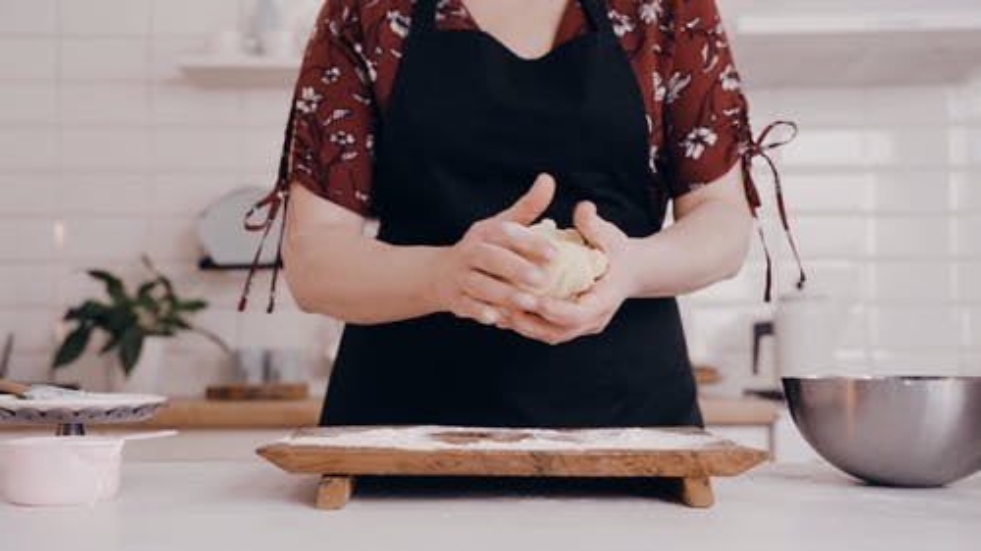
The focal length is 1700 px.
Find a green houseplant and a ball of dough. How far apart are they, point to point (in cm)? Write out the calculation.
Green houseplant: at (130, 318), depth: about 326.4 cm
Ball of dough: at (569, 261), depth: about 162.5 cm
Difference in the image plane: about 77.4 cm
Depth difference = 326.4 - 162.5 = 163.9 cm
Distance = sqrt(difference in the image plane^2 + depth difference^2) = sqrt(77.4^2 + 163.9^2) = 181.3 cm
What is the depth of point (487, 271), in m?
1.651
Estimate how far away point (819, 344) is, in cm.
311.2
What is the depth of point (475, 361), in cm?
198.2
